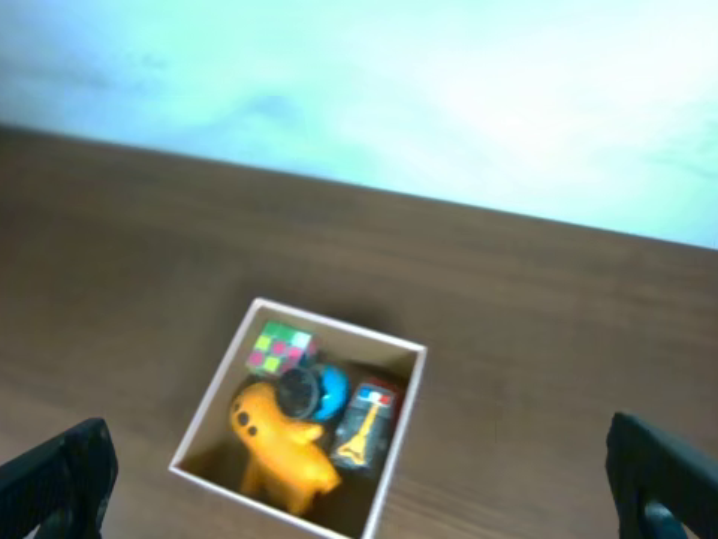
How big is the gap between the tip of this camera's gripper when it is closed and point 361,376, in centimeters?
48.6

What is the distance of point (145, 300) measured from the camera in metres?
0.646

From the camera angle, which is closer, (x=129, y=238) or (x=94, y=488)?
(x=94, y=488)

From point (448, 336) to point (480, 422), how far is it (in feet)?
0.358

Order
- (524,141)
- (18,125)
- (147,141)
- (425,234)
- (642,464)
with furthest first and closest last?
(18,125), (147,141), (425,234), (524,141), (642,464)

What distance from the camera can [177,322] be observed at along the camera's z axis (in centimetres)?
62.5

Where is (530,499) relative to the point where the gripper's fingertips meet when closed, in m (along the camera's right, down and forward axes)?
(0.176, 0.199, 0.400)

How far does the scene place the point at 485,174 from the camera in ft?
2.147

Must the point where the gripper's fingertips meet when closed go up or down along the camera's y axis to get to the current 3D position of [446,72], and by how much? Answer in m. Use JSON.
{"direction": "up", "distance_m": 0.255}

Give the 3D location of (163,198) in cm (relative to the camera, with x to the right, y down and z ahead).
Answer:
(-30.4, -11.1, 74.6)

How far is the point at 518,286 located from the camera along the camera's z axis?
63.2 centimetres

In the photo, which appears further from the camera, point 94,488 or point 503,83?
point 503,83

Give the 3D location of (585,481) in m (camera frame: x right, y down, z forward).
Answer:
(0.233, 0.217, 0.501)

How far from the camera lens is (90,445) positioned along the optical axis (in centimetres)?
8.7

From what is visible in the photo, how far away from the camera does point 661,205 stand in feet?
2.018

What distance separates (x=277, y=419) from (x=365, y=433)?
0.299 ft

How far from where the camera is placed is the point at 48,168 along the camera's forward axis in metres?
0.798

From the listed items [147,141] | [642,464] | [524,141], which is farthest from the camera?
[147,141]

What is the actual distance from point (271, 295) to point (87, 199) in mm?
364

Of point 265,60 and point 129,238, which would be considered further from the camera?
point 129,238

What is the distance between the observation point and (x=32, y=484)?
0.233 ft

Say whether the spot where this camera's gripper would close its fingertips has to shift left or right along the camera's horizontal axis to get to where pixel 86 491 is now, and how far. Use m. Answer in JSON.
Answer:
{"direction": "left", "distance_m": 0.046}

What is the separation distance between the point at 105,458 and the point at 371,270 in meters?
0.569

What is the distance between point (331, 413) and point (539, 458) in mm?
225

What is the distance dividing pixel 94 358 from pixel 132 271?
0.131 metres

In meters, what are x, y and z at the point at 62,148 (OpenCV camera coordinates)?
(-0.515, -0.209, 0.823)

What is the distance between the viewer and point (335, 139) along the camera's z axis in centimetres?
67.8
